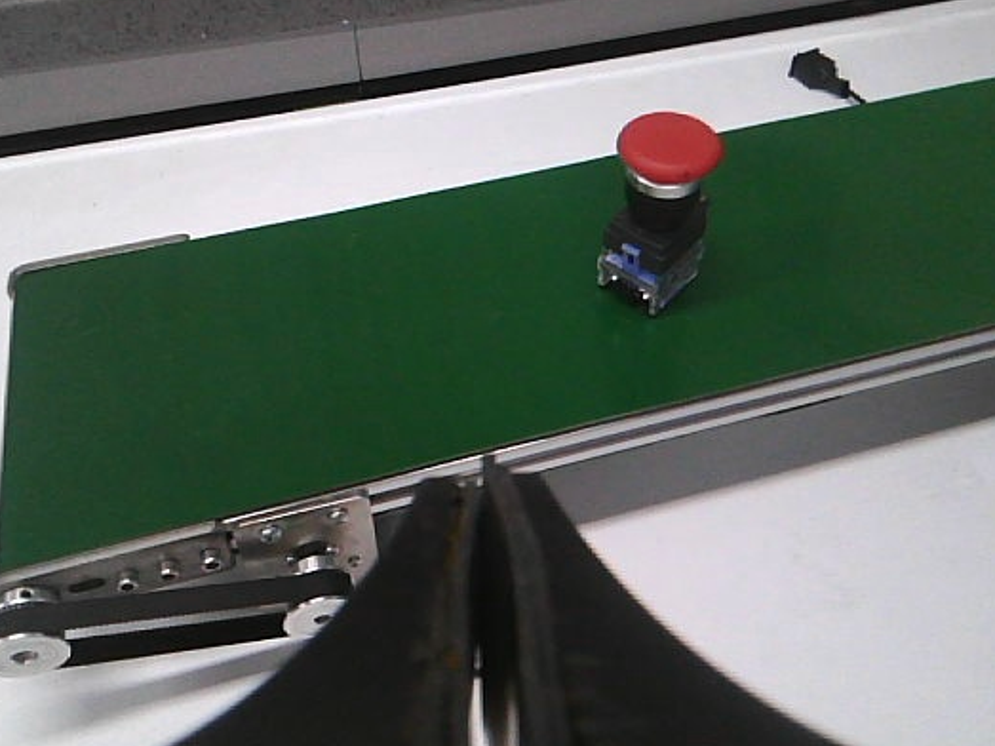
The distance from the green conveyor belt at pixel (204, 379) to the red button at pixel (670, 147) is 8 in.
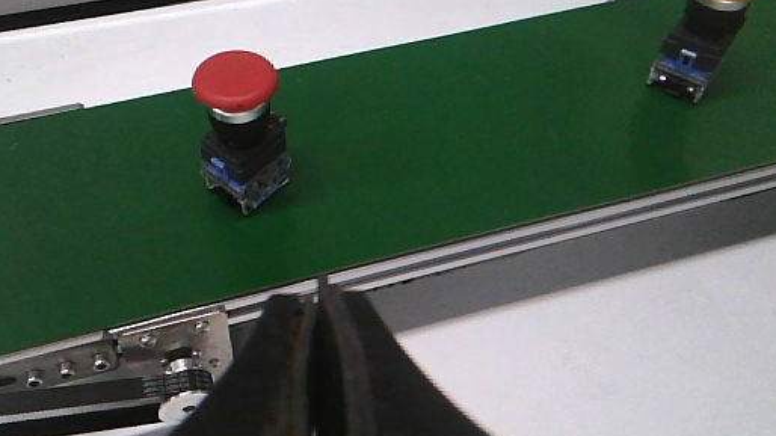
The distance from the green conveyor belt at pixel (80, 227) to the red button at pixel (231, 80) is 5 in.
